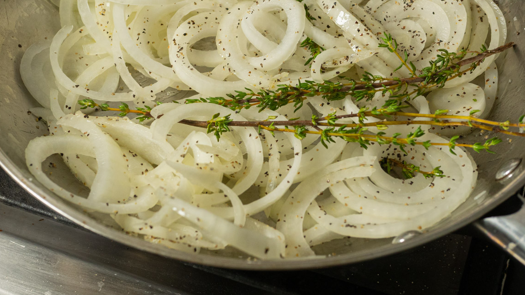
At full length, the thyme sprig at [358, 88] measures close to 15.0 cm.
